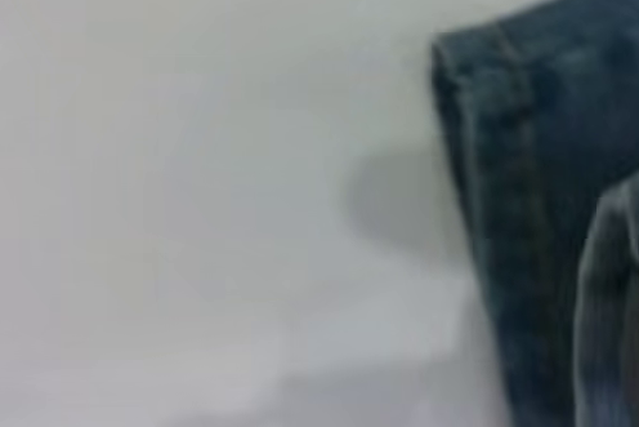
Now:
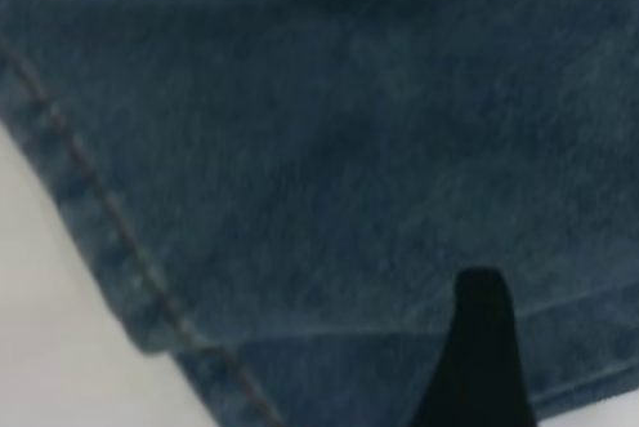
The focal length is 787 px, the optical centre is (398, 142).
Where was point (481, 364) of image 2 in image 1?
on the gripper
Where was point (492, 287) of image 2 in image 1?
on the gripper
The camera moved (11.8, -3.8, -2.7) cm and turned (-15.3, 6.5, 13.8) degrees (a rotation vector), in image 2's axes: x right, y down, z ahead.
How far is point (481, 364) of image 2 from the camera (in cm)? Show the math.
In image 1: it moves with the camera, so can't triangulate
Estimated depth ≈ 9.7 cm
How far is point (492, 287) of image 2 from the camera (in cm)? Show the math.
In image 1: it moves with the camera, so can't triangulate
Estimated depth ≈ 12.0 cm
